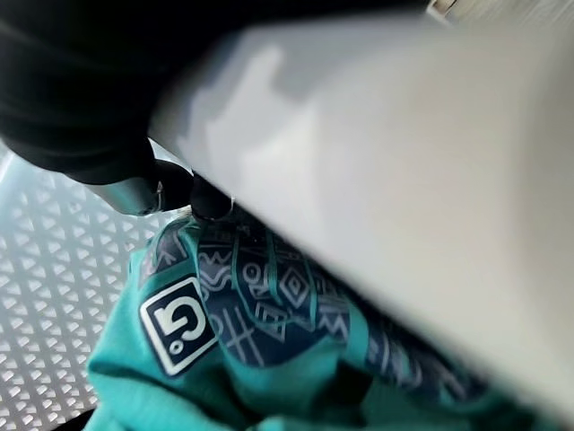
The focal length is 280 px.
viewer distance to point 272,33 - 6.4 centimetres
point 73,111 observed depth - 6.8 centimetres
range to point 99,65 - 5.9 centimetres
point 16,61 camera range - 5.5 centimetres
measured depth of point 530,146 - 4.7 centimetres
